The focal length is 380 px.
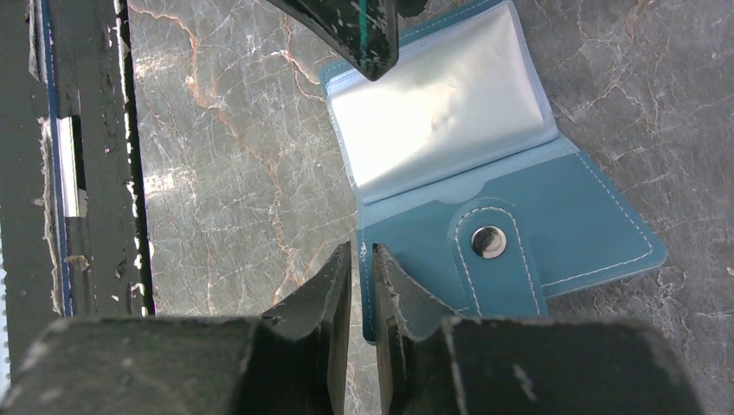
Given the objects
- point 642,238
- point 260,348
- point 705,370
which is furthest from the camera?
point 705,370

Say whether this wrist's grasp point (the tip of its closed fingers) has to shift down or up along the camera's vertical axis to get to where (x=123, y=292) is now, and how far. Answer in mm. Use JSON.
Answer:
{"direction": "down", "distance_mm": 37}

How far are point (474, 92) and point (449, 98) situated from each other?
1.1 cm

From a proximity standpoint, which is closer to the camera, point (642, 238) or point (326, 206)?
point (642, 238)

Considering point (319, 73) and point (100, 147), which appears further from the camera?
point (100, 147)

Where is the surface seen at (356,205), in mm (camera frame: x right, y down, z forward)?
(-5, -2, 202)

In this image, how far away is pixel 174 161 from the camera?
233 millimetres

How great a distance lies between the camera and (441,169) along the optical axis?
176 millimetres

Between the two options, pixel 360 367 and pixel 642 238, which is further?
pixel 360 367

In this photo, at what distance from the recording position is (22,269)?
0.255 m

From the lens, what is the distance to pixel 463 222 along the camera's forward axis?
0.354ft

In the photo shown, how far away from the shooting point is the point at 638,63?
0.171 m

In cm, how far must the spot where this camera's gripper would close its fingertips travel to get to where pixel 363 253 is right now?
1.5

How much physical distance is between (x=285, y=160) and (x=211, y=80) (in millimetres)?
72

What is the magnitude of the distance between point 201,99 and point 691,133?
257 millimetres

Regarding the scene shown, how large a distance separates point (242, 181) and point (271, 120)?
0.130 feet

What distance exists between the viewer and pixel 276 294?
0.211 meters

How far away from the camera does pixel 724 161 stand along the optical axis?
0.161m

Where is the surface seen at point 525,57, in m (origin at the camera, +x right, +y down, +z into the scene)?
(0.072, -0.068, 0.166)

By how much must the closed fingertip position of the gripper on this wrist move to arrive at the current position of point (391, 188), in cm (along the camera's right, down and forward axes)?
(1.4, -2.7, 3.2)

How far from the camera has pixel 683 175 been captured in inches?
6.48

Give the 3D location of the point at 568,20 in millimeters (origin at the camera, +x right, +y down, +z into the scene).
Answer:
(98, -91, 179)

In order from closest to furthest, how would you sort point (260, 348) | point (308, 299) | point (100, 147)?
point (260, 348)
point (308, 299)
point (100, 147)

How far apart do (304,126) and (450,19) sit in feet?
0.307

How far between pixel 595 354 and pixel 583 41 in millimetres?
193

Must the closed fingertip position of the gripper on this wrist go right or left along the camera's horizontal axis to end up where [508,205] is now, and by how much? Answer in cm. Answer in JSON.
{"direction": "right", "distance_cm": 6.0}

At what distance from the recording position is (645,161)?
0.168 meters
